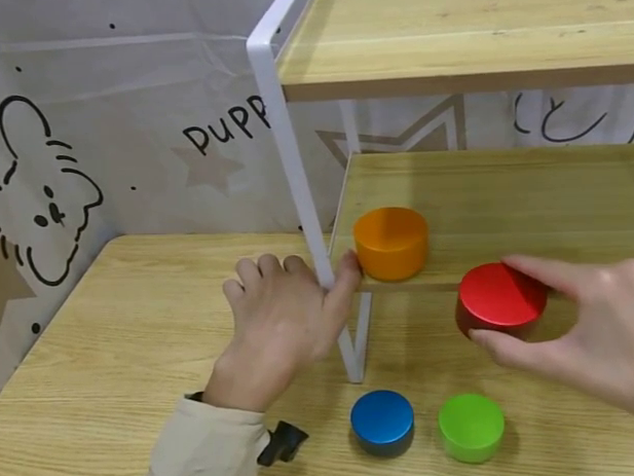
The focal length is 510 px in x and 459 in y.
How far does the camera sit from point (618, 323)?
0.238 meters

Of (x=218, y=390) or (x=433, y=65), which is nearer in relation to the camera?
(x=433, y=65)

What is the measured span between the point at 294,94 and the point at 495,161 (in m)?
0.271

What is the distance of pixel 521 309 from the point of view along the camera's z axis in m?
0.295

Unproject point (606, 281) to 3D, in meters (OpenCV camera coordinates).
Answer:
(0.148, 0.025, 0.246)

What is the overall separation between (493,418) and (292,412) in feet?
0.607

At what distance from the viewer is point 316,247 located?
349 mm

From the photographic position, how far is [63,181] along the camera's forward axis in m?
0.686

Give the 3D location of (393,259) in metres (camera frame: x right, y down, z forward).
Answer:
(0.056, 0.018, 0.361)

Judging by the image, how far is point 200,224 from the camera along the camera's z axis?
71.3 cm

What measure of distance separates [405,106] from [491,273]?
0.281 meters

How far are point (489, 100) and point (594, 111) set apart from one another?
0.116m

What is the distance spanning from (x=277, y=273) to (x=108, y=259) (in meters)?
0.406

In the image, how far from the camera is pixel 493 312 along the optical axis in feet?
0.973

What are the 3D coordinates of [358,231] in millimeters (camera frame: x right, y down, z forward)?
(30, -5, 368)

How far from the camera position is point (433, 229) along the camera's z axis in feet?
1.344

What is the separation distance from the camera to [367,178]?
1.590ft

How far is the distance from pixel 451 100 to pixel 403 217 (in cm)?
22.4

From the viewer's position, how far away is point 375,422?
0.408 meters
